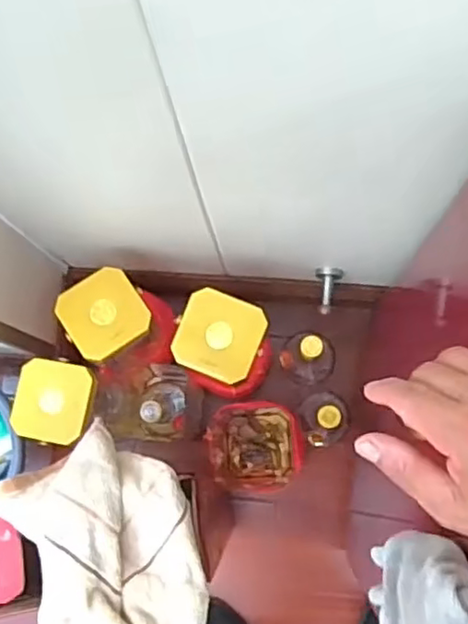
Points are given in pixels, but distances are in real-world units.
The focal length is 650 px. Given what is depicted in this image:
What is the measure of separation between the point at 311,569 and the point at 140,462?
2.020 ft

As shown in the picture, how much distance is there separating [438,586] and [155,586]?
403 millimetres

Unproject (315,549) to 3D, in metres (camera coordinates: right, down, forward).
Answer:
(0.154, 0.452, 1.203)

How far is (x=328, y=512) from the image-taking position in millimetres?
1210

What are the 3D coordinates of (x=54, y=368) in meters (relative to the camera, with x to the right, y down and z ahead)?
(-0.258, 0.082, 0.916)

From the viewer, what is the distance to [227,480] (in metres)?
1.113

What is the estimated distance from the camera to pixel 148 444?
3.786 feet

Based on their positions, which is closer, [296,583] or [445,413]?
[445,413]

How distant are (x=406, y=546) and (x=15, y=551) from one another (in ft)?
1.664

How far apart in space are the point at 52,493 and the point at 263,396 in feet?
1.812

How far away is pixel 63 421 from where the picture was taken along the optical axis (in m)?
0.911

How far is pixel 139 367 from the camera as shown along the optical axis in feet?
3.726

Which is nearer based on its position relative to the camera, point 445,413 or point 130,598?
point 445,413

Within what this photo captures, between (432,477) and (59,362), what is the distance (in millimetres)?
676

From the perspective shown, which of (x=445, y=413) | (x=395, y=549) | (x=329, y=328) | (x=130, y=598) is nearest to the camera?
(x=445, y=413)

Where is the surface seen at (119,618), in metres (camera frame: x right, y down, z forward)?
(-0.123, 0.330, 0.663)

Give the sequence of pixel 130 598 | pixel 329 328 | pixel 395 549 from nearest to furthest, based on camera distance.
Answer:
pixel 395 549
pixel 130 598
pixel 329 328

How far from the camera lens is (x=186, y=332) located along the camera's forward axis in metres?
0.918

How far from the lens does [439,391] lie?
13.95 inches

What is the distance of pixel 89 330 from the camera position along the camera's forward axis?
0.932 m

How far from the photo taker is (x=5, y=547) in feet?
2.483

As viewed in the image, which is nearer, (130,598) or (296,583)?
(130,598)

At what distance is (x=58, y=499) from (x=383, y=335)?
0.539 metres
